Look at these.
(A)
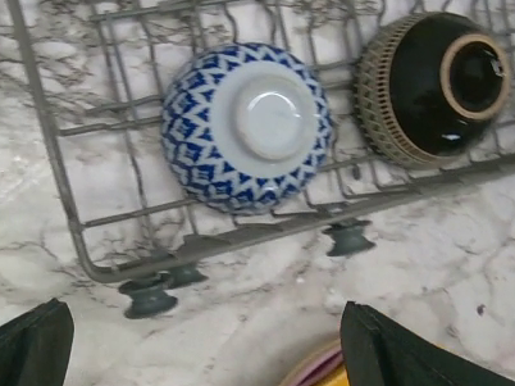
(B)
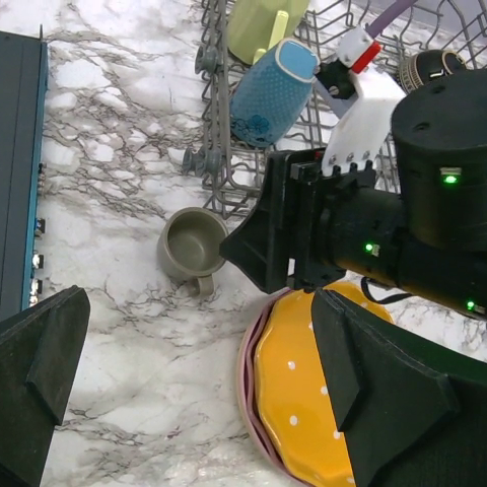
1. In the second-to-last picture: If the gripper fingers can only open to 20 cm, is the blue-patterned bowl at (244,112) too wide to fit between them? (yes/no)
No
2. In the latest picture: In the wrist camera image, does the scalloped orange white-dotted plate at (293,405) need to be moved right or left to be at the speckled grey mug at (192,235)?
Left
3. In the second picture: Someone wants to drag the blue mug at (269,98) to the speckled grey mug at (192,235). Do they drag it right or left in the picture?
Left
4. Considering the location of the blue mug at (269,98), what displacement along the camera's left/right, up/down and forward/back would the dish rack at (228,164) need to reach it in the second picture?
4.4 cm to the right, then 8.1 cm up, then 5.4 cm forward
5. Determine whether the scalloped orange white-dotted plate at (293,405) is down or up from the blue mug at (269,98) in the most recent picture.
Down
